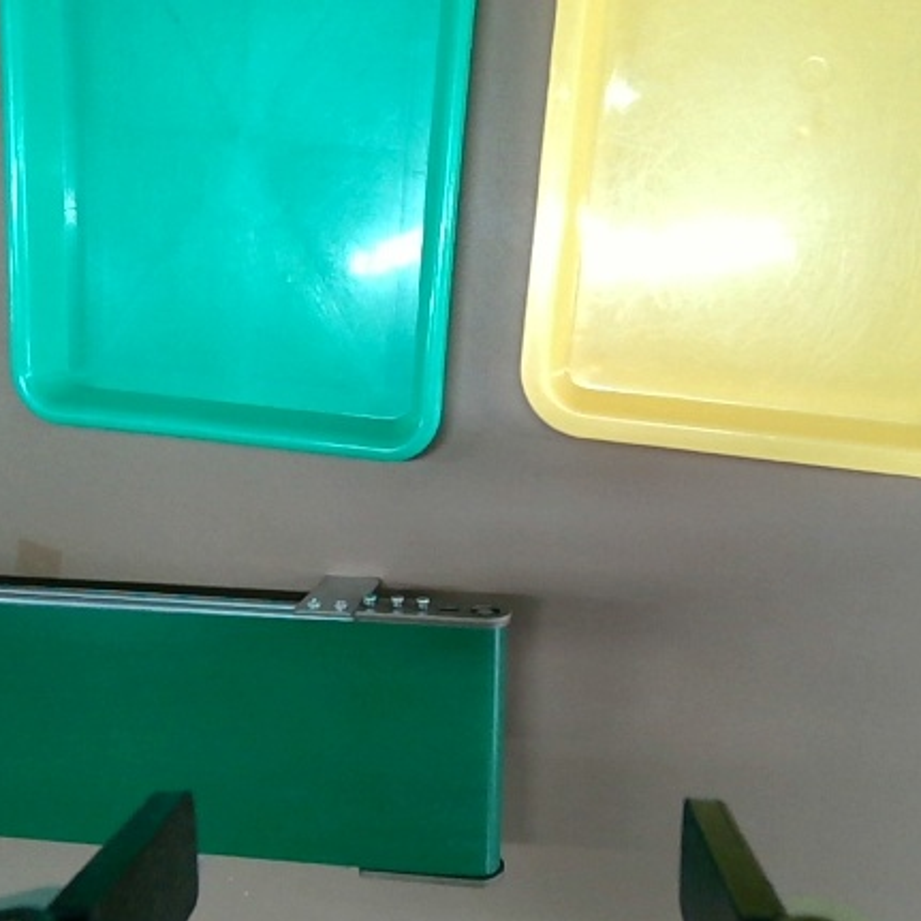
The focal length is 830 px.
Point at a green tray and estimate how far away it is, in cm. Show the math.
Pixel: (231, 169)
Edge pixels: (11, 229), (454, 229)
Size in pixels = 454 - 11 = 443 px
Physical size ≈ 25.0 cm
Distance = focal length · physical size / size in pixels = 830 · 25.0 / 443 = 46.8 cm
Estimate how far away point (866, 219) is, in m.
0.433
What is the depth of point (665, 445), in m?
0.451
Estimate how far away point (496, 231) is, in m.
0.455
